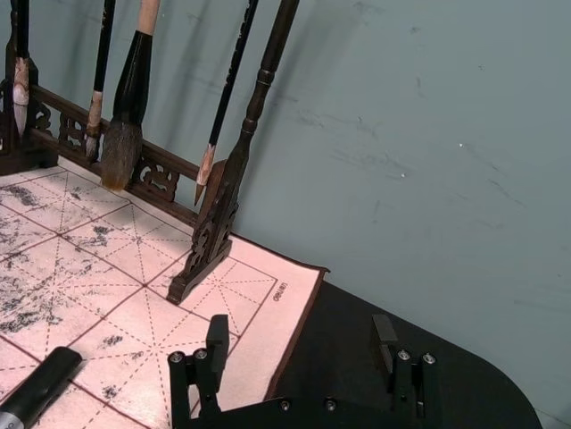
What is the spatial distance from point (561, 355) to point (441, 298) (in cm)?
14.6

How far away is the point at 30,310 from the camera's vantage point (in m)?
0.256

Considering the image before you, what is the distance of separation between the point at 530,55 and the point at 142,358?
16.19 inches

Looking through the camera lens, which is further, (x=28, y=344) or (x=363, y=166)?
(x=363, y=166)

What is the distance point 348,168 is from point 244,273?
16.2 cm

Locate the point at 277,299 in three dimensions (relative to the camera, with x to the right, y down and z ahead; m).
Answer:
(-0.006, 0.086, 0.357)

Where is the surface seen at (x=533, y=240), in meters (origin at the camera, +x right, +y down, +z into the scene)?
(0.262, 0.027, 0.364)

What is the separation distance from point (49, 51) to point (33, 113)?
0.455ft

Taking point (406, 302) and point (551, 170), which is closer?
point (551, 170)

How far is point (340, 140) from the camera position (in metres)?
0.381

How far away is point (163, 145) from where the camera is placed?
43.9 centimetres

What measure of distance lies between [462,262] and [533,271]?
0.071 metres

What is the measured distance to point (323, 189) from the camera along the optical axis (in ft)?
1.331

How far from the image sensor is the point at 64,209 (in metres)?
0.364

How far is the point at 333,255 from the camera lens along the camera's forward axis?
430 mm

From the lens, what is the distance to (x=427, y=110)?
0.349 m

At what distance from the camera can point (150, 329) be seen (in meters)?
0.278

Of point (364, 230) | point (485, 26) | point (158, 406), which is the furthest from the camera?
point (364, 230)

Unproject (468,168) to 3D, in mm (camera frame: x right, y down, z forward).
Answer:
(189, -47, 357)

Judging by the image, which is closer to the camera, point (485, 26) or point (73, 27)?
point (485, 26)

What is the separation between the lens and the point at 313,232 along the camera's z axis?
427mm

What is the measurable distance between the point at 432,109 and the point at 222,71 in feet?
0.741

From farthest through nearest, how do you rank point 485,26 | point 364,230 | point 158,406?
point 364,230
point 485,26
point 158,406
